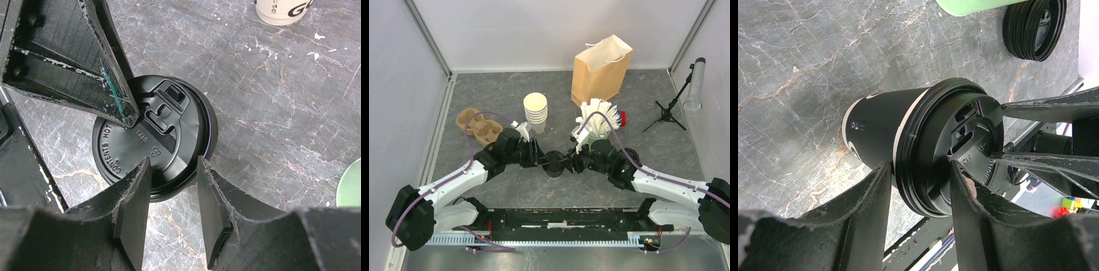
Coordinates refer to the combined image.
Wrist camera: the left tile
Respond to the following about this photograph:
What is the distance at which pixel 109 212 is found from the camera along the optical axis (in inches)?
2.79

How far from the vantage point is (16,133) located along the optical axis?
333 millimetres

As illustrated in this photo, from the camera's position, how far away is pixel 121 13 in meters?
0.349

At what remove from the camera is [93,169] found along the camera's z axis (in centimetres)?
29.5

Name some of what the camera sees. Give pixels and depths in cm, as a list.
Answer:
- round black plastic lid (175, 129): 15.8 cm

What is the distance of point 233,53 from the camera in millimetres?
295

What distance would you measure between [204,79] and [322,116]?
13.4 cm

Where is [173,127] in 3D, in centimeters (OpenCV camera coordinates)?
(-0.4, -0.5, 15.9)

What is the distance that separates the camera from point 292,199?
0.240 meters

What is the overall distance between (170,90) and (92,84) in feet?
0.163

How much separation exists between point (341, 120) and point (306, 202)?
9.0 cm

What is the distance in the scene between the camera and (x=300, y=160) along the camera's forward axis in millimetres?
247

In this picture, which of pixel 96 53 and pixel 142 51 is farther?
pixel 142 51

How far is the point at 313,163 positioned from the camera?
9.62 inches

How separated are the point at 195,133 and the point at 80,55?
0.269ft

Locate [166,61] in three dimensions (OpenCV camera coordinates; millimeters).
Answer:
(-17, -95, 311)

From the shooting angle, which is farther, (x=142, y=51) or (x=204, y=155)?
(x=142, y=51)

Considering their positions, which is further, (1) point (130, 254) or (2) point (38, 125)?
(2) point (38, 125)
